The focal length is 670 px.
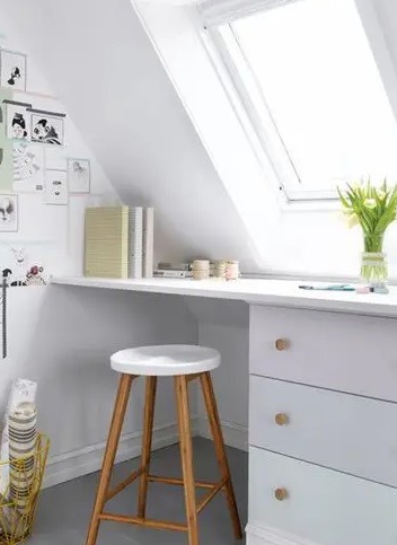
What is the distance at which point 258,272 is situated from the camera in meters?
2.96

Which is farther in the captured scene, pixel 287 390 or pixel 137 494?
pixel 137 494

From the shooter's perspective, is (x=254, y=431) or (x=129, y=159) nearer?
(x=254, y=431)

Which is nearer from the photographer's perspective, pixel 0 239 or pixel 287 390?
pixel 287 390

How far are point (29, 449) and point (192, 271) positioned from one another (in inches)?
36.7

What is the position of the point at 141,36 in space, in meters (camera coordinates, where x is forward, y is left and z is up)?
(2.41, 0.20, 0.85)

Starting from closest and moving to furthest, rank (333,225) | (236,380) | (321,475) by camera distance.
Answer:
(321,475)
(333,225)
(236,380)

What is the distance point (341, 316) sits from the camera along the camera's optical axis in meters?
1.95

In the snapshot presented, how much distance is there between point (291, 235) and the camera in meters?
2.82

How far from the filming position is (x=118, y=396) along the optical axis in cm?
225

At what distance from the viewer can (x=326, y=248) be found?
2.70 metres

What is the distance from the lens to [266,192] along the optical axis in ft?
9.34

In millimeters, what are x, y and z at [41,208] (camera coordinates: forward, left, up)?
(2861, 658, 271)

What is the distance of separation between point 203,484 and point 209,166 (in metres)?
1.21

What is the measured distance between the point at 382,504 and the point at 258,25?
1812 millimetres

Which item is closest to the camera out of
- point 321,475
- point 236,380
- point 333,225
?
point 321,475

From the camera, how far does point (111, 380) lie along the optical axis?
3.19 m

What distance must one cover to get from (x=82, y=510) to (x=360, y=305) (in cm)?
151

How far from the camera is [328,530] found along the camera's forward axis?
2004mm

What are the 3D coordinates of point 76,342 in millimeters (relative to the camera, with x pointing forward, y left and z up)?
(3050, 546, -313)

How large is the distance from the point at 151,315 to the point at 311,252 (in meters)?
0.97

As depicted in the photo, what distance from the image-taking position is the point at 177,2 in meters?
2.45

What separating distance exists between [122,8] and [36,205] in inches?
35.4
